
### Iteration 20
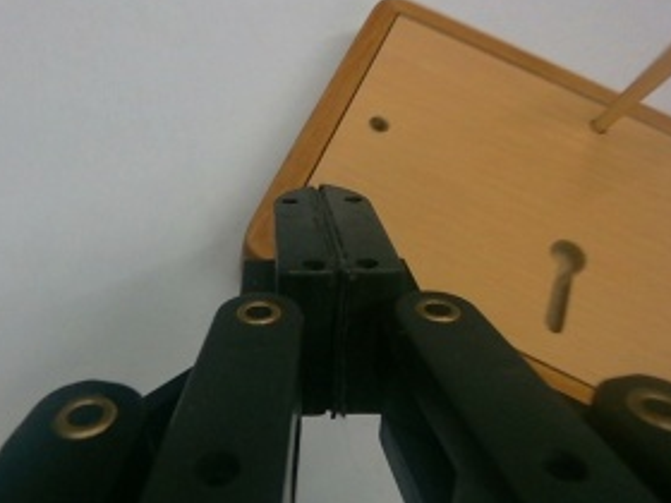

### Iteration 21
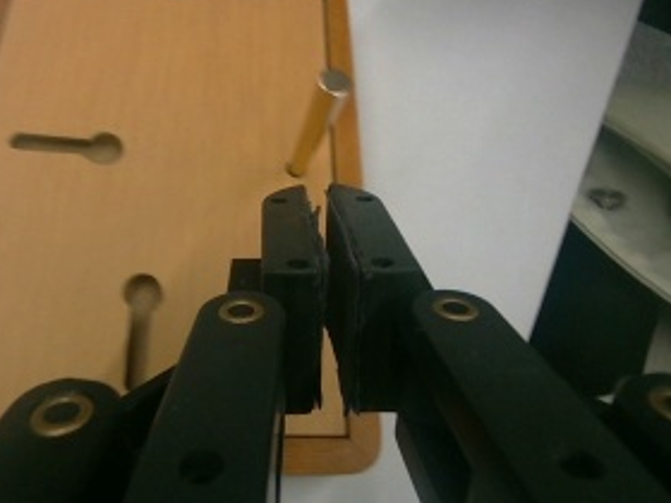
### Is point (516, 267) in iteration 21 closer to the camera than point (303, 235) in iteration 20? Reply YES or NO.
NO

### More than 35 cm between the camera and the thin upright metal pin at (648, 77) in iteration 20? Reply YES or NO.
NO

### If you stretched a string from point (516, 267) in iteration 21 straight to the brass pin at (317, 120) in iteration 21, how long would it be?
About 9.8 cm

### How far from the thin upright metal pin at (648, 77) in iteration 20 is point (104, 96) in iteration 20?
About 17.1 cm

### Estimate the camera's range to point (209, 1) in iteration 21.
About 17.6 cm

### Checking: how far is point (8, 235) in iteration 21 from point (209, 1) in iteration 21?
About 10.3 cm

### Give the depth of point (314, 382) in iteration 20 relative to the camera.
About 8.5 cm

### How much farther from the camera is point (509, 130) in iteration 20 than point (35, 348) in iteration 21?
5.3 cm

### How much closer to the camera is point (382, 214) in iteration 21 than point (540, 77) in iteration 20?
9.0 cm

